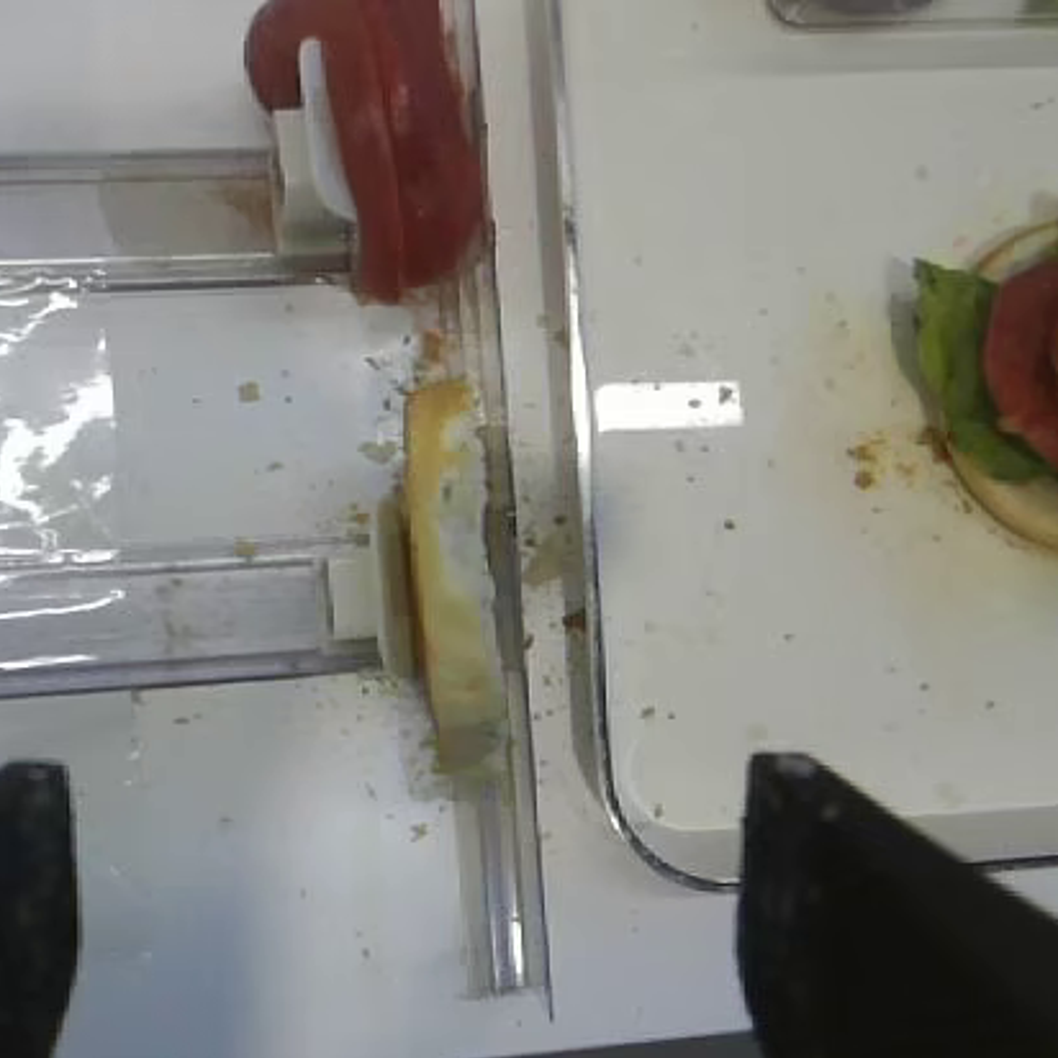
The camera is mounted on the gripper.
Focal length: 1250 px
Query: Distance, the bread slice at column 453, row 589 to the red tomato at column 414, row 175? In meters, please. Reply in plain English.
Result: It comes to 0.10 m.
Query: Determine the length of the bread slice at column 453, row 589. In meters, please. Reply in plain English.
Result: It measures roughly 0.08 m.
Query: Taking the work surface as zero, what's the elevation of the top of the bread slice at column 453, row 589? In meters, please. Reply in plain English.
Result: It reaches 0.09 m.
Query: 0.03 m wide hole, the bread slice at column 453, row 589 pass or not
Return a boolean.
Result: true
